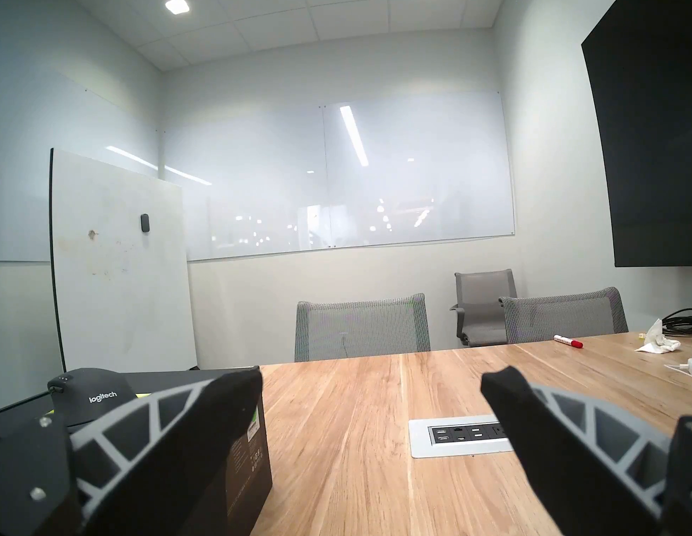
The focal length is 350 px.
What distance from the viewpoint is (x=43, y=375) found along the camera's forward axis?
1.695 meters

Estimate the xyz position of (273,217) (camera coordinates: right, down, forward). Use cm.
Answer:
(-60.9, -43.3, 288.7)

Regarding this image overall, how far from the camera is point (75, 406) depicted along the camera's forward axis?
22.4 cm

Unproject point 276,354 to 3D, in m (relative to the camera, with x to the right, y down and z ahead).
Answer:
(-0.592, 0.720, 2.865)

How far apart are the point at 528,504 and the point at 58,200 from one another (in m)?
2.308

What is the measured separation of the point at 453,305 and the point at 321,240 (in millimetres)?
1183

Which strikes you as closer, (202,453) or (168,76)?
(202,453)

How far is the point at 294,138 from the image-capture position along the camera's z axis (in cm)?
288.2

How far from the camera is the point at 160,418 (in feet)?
0.243

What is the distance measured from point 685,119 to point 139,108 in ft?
11.456

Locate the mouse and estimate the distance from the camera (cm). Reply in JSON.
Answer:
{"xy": [93, 390], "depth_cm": 23.5}

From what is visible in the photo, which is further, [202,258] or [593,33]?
[202,258]

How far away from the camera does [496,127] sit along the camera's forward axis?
264.0cm

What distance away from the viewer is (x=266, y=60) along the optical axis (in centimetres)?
294.7

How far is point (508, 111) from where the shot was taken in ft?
8.209

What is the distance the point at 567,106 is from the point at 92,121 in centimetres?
303.7

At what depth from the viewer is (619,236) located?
1144 millimetres

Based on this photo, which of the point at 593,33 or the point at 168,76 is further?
the point at 168,76
